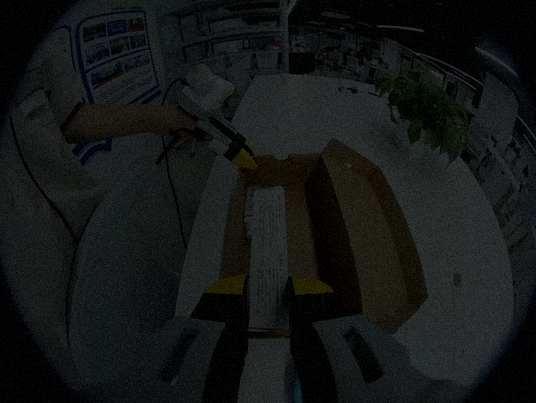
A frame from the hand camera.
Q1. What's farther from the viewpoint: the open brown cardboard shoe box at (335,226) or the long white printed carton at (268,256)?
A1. the open brown cardboard shoe box

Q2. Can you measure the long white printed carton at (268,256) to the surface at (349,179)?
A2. approximately 25.7 cm

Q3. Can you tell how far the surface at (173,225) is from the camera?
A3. approximately 31.4 cm

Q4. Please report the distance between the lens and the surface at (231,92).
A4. approximately 23.6 cm

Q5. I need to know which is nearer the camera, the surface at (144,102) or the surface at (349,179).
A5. the surface at (349,179)

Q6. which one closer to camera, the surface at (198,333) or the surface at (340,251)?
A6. the surface at (198,333)

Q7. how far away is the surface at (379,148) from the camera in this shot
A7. approximately 48.4 cm

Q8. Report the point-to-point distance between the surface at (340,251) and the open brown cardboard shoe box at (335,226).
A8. approximately 4.1 cm

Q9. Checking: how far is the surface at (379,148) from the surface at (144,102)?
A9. approximately 202.6 cm

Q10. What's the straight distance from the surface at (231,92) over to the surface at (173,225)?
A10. approximately 26.8 cm

